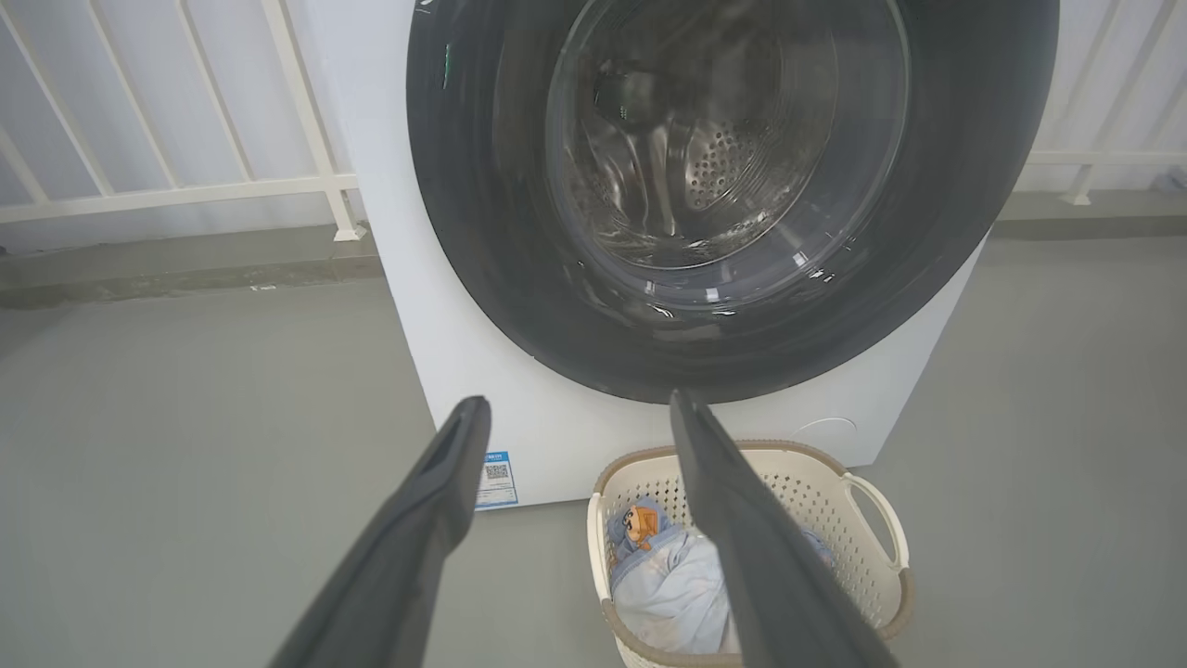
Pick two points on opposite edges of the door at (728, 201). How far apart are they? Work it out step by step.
Actual size ~ 46.0 cm
Opposite edges: (423, 201), (1005, 201)
Size in pixels = 1005 - 423 = 582 px
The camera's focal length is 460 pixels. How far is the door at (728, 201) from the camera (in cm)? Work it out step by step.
Depth = focal length * actual size / size in pixels = 460 * 46.0 / 582 = 36.4 cm
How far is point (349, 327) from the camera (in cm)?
97.3
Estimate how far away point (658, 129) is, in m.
0.411
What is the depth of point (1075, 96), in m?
1.081
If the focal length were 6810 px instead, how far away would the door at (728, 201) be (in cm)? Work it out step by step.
Depth = focal length * actual size / size in pixels = 6810 * 46.0 / 582 = 538.2 cm
